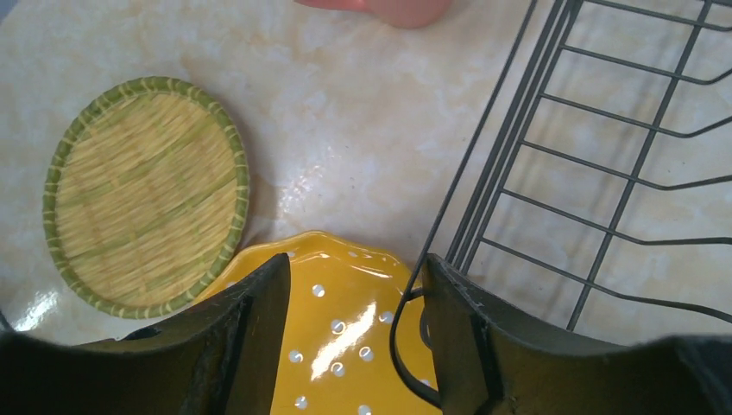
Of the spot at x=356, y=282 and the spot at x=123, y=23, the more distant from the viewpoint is the spot at x=123, y=23.
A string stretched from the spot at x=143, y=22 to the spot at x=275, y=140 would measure 6.6 inches.
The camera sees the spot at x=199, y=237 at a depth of 10.5 inches.
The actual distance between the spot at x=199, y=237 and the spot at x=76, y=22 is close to 9.6 inches.
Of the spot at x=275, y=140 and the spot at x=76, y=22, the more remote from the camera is the spot at x=76, y=22.
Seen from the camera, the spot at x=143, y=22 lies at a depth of 12.4 inches.
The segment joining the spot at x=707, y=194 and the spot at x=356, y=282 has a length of 8.2 inches.
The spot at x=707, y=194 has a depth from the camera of 8.2 inches.
